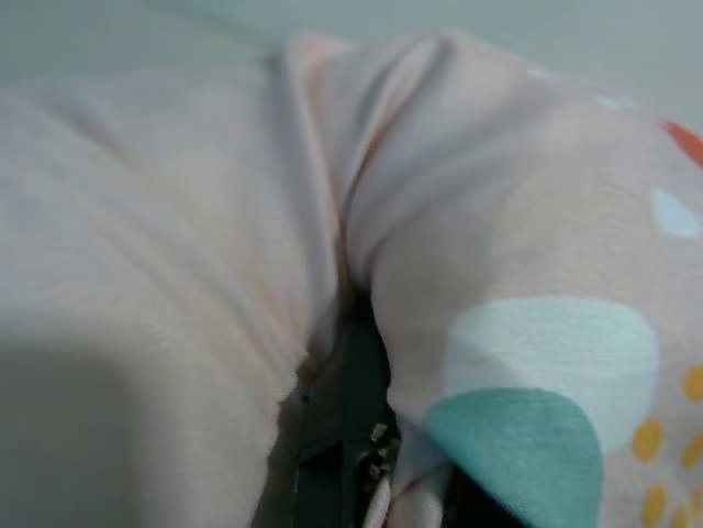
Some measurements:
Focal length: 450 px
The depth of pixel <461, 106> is 9.6 centimetres.
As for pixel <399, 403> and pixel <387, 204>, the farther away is pixel <387, 204>.
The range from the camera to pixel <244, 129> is 10.4 centimetres.
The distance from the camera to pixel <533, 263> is 6.3 centimetres.
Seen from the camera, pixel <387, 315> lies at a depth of 7.3 centimetres.
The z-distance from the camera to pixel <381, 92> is 10.2 centimetres.
